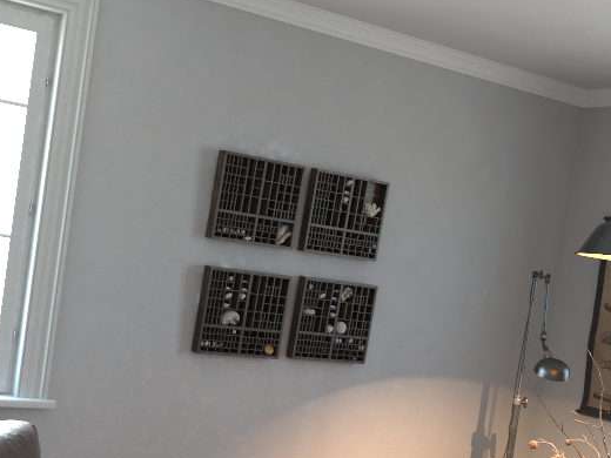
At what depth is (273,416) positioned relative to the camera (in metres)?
5.18

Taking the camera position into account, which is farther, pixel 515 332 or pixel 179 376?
pixel 515 332

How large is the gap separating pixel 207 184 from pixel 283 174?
41 cm

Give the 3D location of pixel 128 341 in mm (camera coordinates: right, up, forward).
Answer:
(-804, -510, 4681)

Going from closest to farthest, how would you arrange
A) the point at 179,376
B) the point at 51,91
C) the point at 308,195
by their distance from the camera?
the point at 51,91 → the point at 179,376 → the point at 308,195

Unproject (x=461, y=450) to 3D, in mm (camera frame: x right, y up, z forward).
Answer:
(886, -1264, 5951)

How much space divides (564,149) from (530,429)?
5.49 feet

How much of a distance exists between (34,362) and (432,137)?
248cm

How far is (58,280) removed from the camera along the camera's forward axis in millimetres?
4430

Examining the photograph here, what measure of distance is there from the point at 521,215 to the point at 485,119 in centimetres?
62

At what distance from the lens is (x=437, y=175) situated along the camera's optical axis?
572 centimetres

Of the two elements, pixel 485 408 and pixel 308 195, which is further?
pixel 485 408

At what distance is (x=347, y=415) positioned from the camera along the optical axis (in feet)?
17.9

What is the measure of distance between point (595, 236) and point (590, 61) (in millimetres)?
2443

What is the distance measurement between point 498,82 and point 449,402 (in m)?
1.80

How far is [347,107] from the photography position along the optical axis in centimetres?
534

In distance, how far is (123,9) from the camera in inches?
181

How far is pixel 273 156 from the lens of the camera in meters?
5.09

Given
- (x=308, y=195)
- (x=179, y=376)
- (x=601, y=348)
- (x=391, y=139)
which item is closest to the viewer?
(x=179, y=376)

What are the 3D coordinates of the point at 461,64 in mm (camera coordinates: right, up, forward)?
(832, 884, 5732)

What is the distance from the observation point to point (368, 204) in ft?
17.7

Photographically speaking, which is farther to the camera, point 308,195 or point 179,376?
point 308,195

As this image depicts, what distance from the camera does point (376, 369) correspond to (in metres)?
5.55
